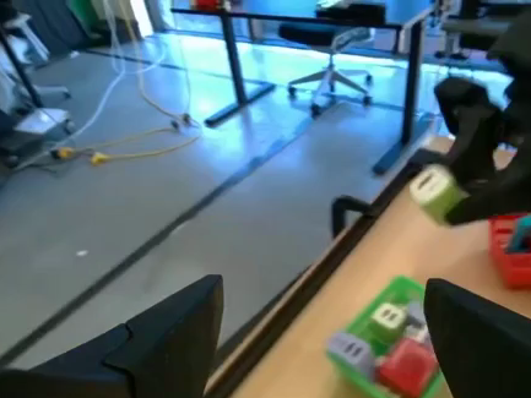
the green block located at [433, 194] physical width (inches):
1.5
